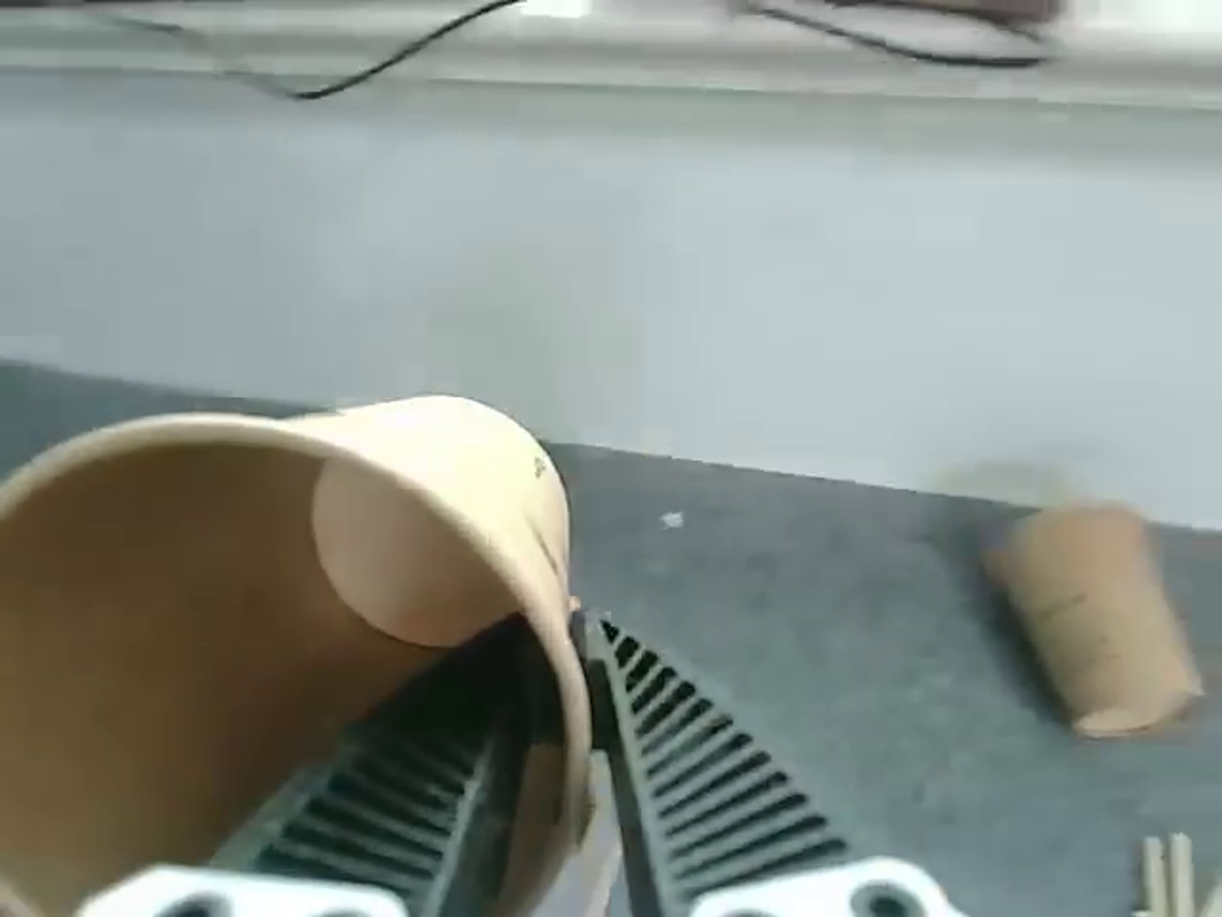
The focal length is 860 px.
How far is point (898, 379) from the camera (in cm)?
44.4
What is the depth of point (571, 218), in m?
0.42
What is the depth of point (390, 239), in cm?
45.8
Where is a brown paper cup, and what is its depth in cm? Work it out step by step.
Pixel: (1075, 568)
Opposite edges: (1050, 511), (1157, 725)
Span in pixels = √((1157 - 1050)² + (725 - 511)²) = 239 px
Physical span ≈ 10.2 cm
Distance = focal length · physical span / span in pixels = 860 · 10.2 / 239 = 36.7 cm
